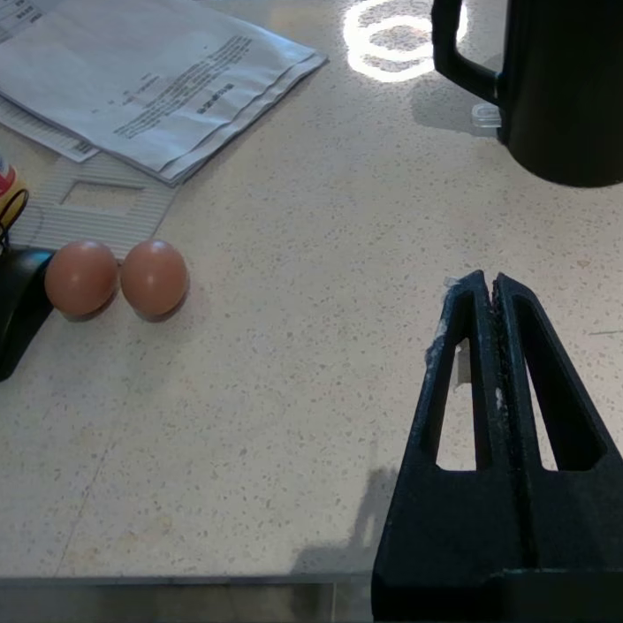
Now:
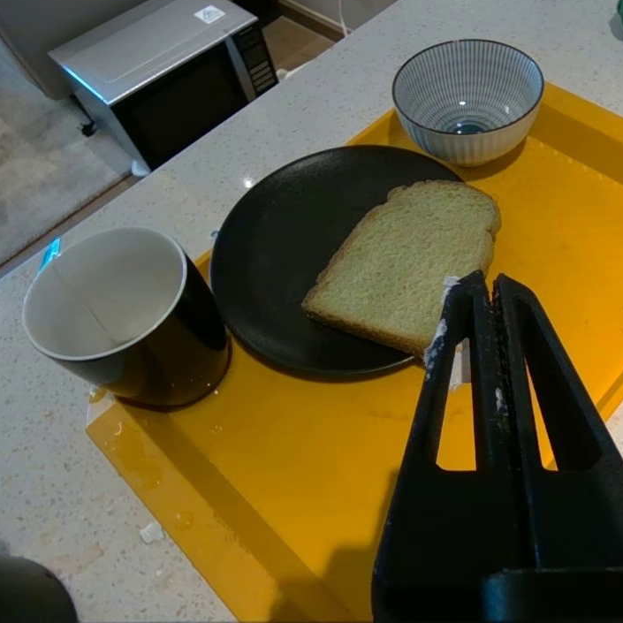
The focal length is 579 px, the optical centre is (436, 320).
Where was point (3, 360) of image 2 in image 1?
[327, 145]
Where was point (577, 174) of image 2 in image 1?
out of view
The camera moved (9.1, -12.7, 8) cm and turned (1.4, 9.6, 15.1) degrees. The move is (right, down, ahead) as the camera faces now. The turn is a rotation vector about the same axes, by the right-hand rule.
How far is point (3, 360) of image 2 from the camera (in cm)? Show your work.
Match in image 1: (327, 145)
Lens distortion: too large to triangulate
Depth by eye ≈ 39.7 cm
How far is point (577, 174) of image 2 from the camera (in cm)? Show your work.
Match in image 1: out of view, so can't triangulate
Depth by eye ≈ 46.1 cm
